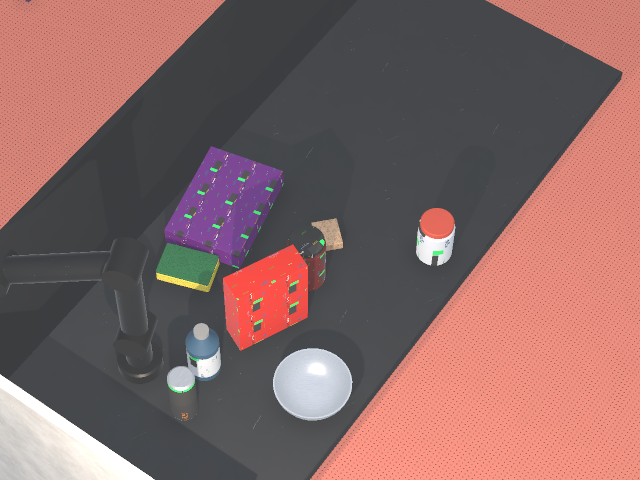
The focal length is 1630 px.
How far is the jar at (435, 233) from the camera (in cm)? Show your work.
Actual size: about 12.3 cm
Opposite edges: (432, 264), (438, 208)
Apparent size = sqrt((438 - 432)^2 + (264 - 208)^2) = 56 px
Depth = focal length * actual size / apparent size = 1630 * 12.3 / 56 = 358.0 cm
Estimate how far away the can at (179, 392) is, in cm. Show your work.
Actual size: about 4.9 cm
Opposite edges: (169, 394), (195, 391)
Apparent size = sqrt((195 - 169)^2 + (394 - 391)^2) = 26 px
Depth = focal length * actual size / apparent size = 1630 * 4.9 / 26 = 307.2 cm
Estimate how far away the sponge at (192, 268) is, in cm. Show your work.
Actual size: about 11.7 cm
Opposite edges: (160, 260), (215, 274)
Apparent size = sqrt((215 - 160)^2 + (274 - 260)^2) = 57 px
Depth = focal length * actual size / apparent size = 1630 * 11.7 / 57 = 334.6 cm
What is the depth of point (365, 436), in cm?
386.4
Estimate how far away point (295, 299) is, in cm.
323.5
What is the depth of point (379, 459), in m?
3.83
